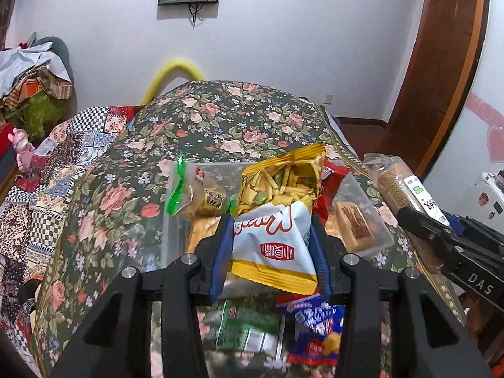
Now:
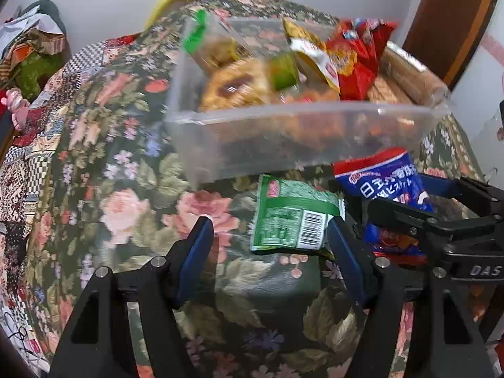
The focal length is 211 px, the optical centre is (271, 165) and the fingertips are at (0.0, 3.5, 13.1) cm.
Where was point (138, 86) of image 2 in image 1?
[135, 206]
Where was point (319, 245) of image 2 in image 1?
[259, 351]
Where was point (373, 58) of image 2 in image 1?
[323, 206]
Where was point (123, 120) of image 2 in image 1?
[125, 240]
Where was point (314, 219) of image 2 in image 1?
[256, 335]
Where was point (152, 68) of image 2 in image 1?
[147, 182]
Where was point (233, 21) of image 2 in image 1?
[208, 166]
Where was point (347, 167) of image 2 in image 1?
[287, 298]
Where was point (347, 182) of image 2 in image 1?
[285, 310]
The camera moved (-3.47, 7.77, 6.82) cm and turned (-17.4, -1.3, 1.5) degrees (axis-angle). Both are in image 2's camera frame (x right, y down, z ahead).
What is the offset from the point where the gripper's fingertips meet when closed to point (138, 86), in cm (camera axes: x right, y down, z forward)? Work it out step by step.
In image 1: (135, 206)
Lens distortion: too large to triangulate
Depth by eye ≈ 19.7 cm
Right of the camera ≈ -15.6 cm
Down from the camera ≈ -9.2 cm
Offset = (right, down, depth) - fingertips = (-15.6, -9.2, 19.7) - (0.0, 3.5, 13.1) = (-15.6, -12.7, 6.6) cm
If I closed now, would that point be between the fingertips? no
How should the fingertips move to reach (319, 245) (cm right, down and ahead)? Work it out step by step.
In image 1: (259, 351)
Lens distortion: too large to triangulate
Depth by eye ≈ 12.5 cm
Right of the camera ≈ 3.1 cm
Down from the camera ≈ 5.1 cm
Offset = (right, down, depth) - fingertips = (3.1, 5.1, 12.5) - (0.0, 3.5, 13.1) = (3.1, 1.6, -0.6) cm
If I closed now, would that point be between the fingertips? maybe
